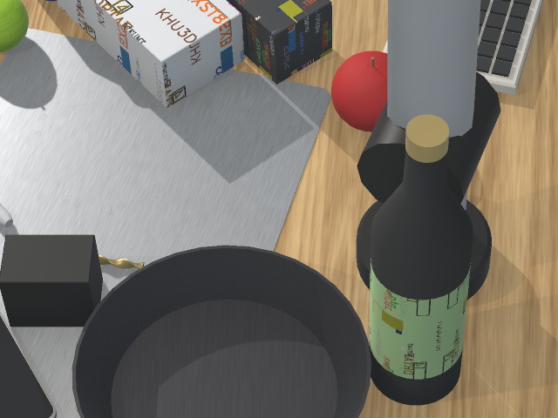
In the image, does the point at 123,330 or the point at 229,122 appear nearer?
the point at 123,330

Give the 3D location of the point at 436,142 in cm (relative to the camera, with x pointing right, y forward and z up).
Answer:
(10.9, 123.2, 4.6)

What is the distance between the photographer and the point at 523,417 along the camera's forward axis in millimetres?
1443

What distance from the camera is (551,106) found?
1.646 metres

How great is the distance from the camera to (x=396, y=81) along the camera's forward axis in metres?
1.334

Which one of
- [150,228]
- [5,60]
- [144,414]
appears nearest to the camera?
[144,414]

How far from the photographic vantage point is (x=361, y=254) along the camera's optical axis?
1509 mm

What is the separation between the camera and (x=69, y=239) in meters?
1.484

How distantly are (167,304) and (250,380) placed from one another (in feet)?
0.334

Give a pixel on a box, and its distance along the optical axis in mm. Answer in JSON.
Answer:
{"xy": [50, 279], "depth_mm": 1459}

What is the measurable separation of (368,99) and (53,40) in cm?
33.1

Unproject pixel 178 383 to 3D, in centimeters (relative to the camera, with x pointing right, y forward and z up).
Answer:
(-8.3, 146.7, -14.4)

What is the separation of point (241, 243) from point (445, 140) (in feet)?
1.198

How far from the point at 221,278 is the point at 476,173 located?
259 millimetres

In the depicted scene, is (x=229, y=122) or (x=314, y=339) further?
(x=229, y=122)

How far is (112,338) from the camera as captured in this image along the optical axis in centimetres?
147.7

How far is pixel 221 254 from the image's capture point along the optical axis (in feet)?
4.927

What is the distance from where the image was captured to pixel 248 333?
1.495 metres
